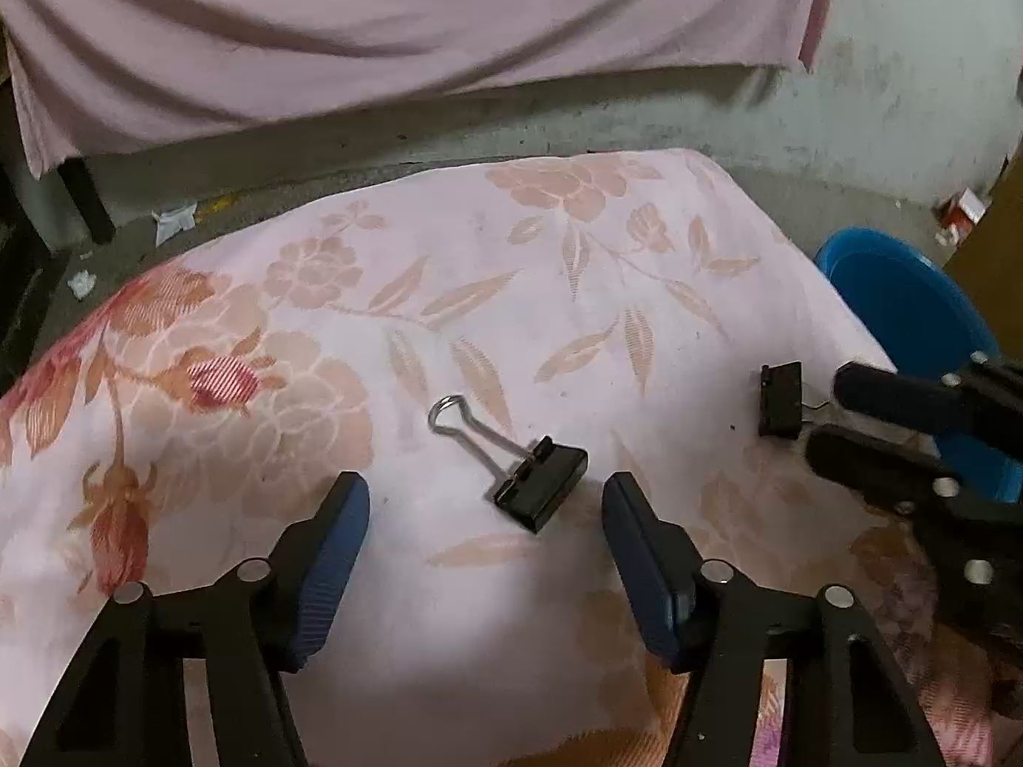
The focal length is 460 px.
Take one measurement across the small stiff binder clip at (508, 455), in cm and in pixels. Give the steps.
True span ~ 4.5 cm
Edge pixels: (435, 403), (565, 497)
Span in the image = sqrt((565 - 435)**2 + (497 - 403)**2) = 160 px
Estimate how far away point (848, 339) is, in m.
0.137
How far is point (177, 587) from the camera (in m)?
0.088
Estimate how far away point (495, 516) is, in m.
0.113
